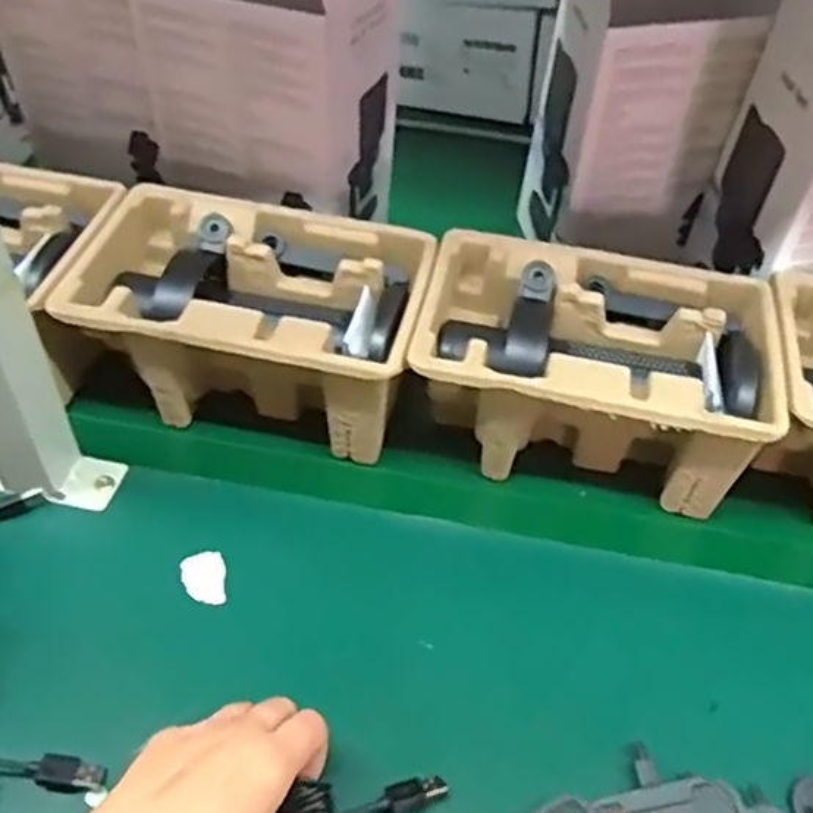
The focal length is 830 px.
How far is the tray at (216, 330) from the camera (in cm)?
58.5
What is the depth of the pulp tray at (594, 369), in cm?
56.6
